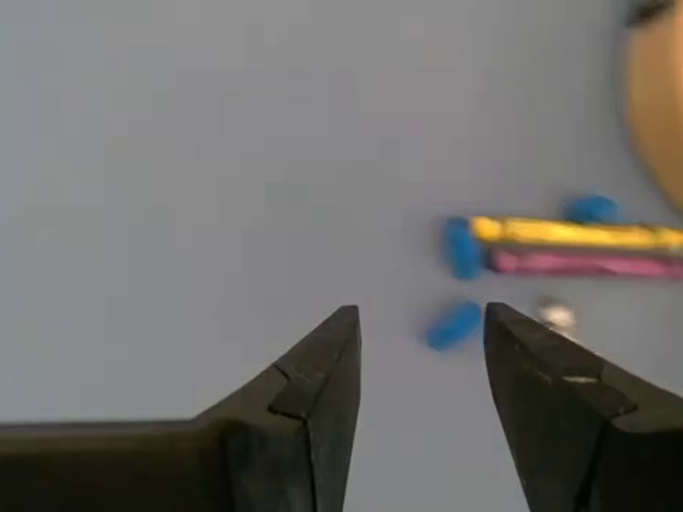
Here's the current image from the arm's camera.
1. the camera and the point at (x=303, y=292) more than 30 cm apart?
No.
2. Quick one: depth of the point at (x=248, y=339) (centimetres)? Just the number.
18.5
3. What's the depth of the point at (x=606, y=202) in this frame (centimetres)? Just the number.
17.4
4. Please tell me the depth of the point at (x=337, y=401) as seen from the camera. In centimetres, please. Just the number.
8.4
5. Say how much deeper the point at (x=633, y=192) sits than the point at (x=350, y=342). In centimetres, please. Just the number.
8.4
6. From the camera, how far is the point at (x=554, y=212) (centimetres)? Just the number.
17.8
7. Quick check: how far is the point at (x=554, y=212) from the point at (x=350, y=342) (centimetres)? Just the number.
12.4
